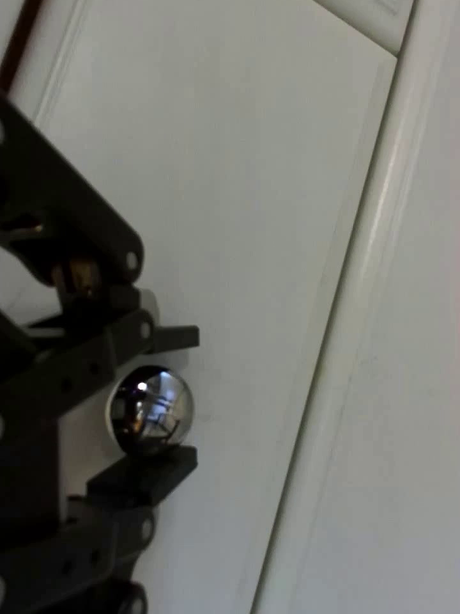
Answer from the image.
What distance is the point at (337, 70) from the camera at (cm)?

About 20.8 cm.

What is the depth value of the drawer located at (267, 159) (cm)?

About 19.4 cm.

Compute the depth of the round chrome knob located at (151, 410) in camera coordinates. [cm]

About 15.7 cm.

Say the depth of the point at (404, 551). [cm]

About 21.7 cm.

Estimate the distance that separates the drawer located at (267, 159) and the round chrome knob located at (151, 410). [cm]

About 11.1 cm.

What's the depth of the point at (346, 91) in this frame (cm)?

About 20.9 cm.

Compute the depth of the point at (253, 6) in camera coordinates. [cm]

About 19.3 cm.

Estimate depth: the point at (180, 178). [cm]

About 18.0 cm.

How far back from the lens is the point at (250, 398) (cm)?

About 18.9 cm.

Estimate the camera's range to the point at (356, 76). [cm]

About 21.1 cm.

